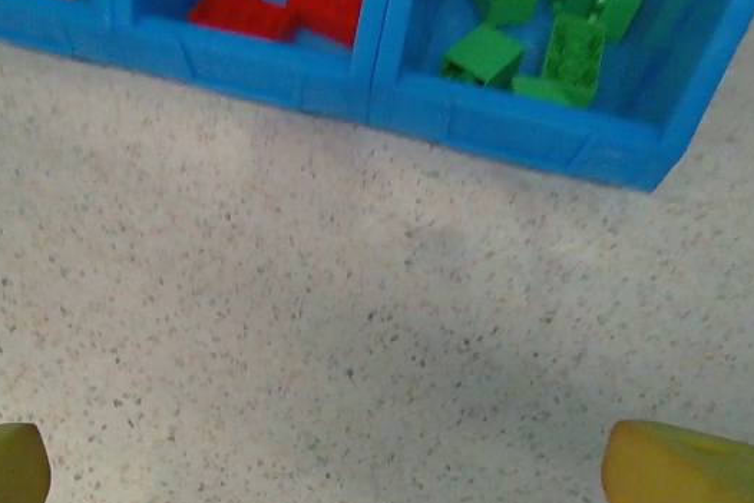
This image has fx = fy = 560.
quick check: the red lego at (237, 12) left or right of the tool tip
The answer is left.
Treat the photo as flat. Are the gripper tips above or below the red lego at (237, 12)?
In the photo, the gripper tips are below the red lego at (237, 12).
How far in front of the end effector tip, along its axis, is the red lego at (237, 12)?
The red lego at (237, 12): 32.8 centimeters.
